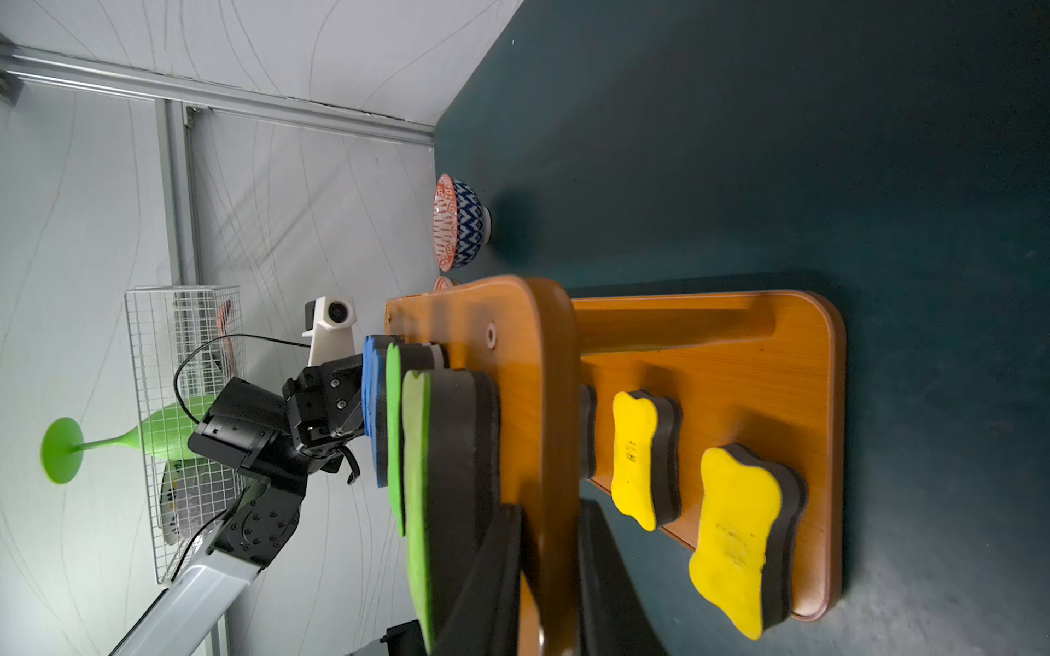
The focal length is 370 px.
the yellow eraser near (752, 490) long side: 0.069 m
the yellow eraser near (752, 490)–the patterned bowl near (461, 215) distance: 0.390 m
nearest to cam (the yellow eraser near (752, 490)|the patterned bowl near (461, 215)): The yellow eraser
